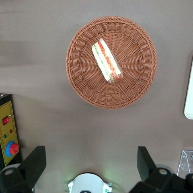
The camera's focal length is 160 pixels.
the sandwich at (107,61) vs the round reddish-brown wicker basket at (135,80), which is further away
Answer in a sentence. -> Comparing the sandwich at (107,61) with the round reddish-brown wicker basket at (135,80), the object at greater depth is the round reddish-brown wicker basket.
Does the gap between the lens and point (51,87) exceed 30 centimetres? -> yep
distance camera point (153,95)
Answer in a sentence. -> Seen from the camera, point (153,95) lies at a depth of 57.2 centimetres.
Estimate the camera's range to point (190,109). Use a full sentence. -> The distance between the camera and point (190,109) comes out to 57.4 centimetres.
Between point (142,9) and point (1,46), which is further from where the shot was taken? Answer in a sentence. -> Between point (1,46) and point (142,9), the one lying at greater depth is point (1,46).
